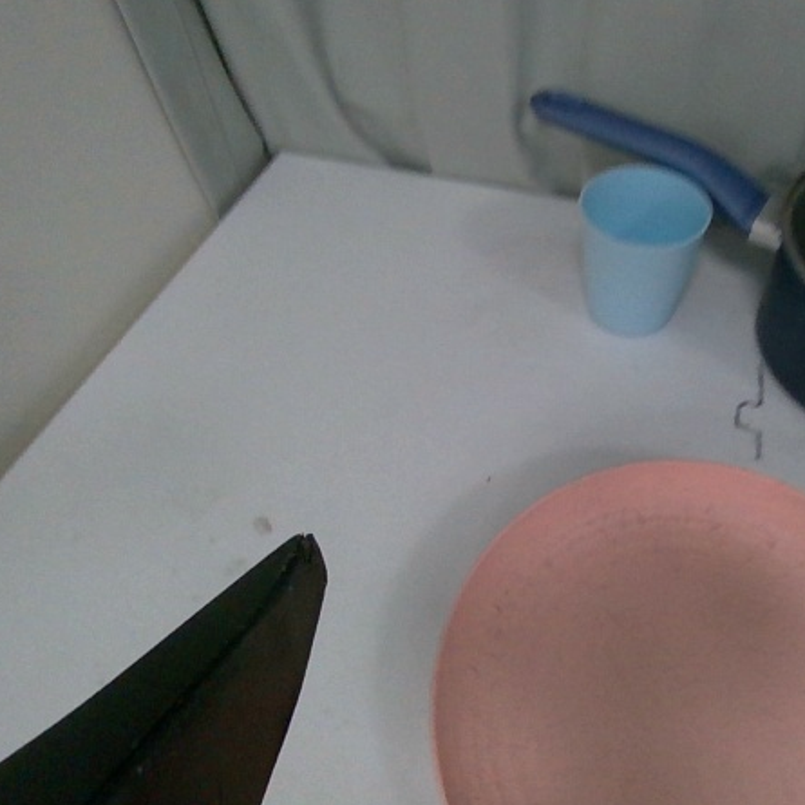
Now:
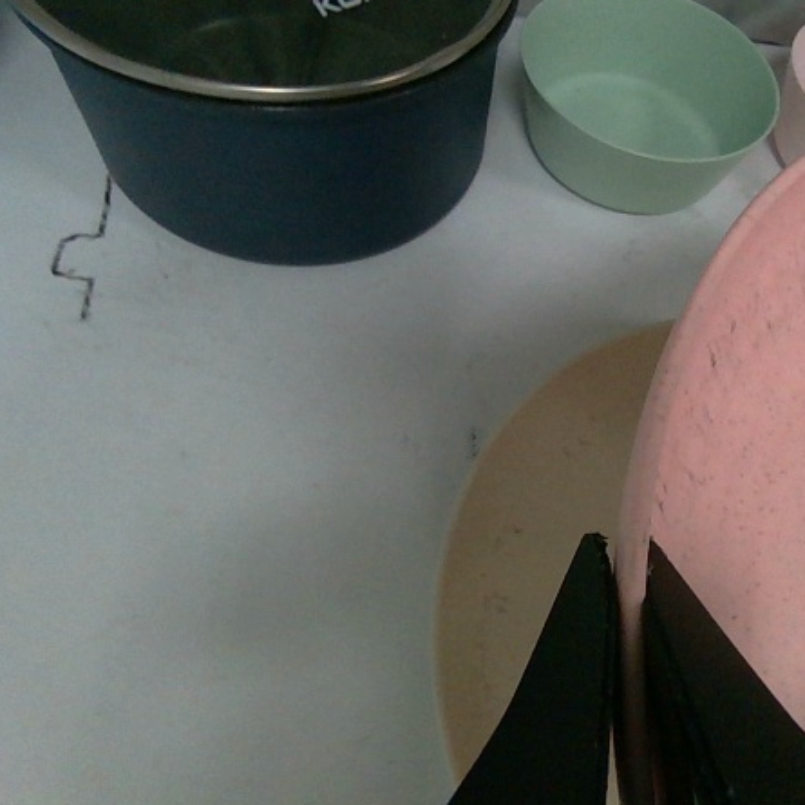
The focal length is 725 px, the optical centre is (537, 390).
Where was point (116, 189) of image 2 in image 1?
[768, 375]
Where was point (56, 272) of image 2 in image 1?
[738, 424]
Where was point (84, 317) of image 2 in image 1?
[758, 458]
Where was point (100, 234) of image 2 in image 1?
[760, 403]
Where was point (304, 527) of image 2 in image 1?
out of view
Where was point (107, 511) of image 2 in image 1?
[792, 586]
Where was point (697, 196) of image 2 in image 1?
out of view
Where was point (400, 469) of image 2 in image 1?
out of view
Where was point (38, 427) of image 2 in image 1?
[744, 523]
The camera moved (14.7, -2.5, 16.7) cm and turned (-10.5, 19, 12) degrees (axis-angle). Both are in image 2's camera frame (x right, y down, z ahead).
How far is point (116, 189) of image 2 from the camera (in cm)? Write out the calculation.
In image 1: (768, 375)
Lens distortion: small
Without the rotation = (768, 375) rotated by (10.5, -19, -12) degrees = (502, 221)
Parallax in x = 502 - 116 = 386 px
Pixels from centre = 502 - 537 = -35 px
Depth = (focal length × move right - pixels from centre × move ahead) / parallax = (725 × 14.7 - (-35) × 16.7) / 386 = (10657.5 - (-584.5)) / 386 = 11242 / 386 = 29.1 cm
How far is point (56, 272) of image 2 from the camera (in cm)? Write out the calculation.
In image 1: (738, 424)
Lens distortion: small
Without the rotation = (738, 424) rotated by (10.5, -19, -12) degrees = (483, 275)
Parallax in x = 483 - 56 = 427 px
Pixels from centre = 483 - 537 = -54 px
Depth = (focal length × move right - pixels from centre × move ahead) / parallax = (725 × 14.7 - (-54) × 16.7) / 427 = (10657.5 - (-901.8)) / 427 = 11559.3 / 427 = 27.1 cm
